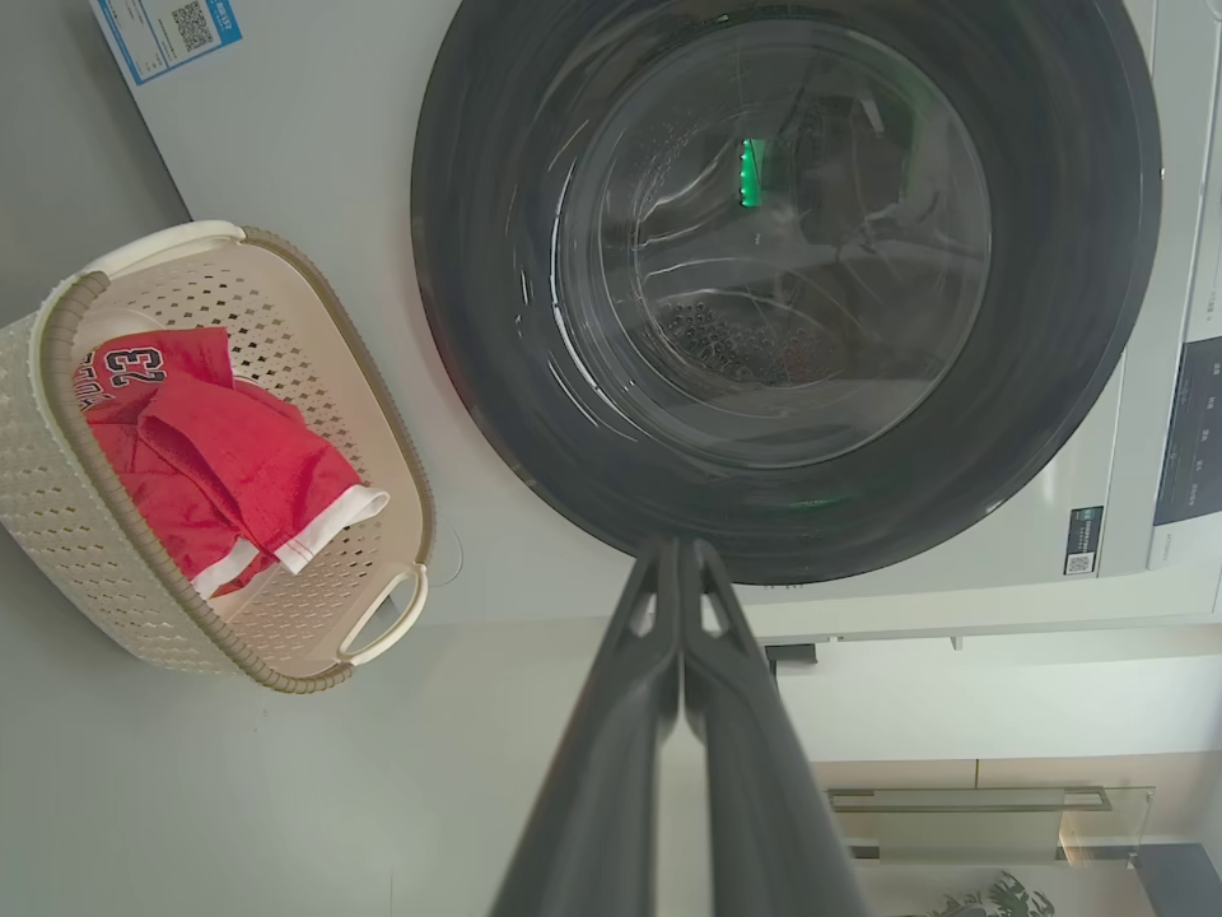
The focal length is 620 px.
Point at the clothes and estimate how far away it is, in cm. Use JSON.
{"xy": [223, 460], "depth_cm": 37.0}
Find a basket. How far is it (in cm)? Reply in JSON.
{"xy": [19, 447], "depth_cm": 29.7}
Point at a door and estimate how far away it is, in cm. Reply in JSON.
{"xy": [782, 280], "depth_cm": 48.9}
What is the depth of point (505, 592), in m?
0.605
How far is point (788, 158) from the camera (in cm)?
45.0
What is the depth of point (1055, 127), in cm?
36.1
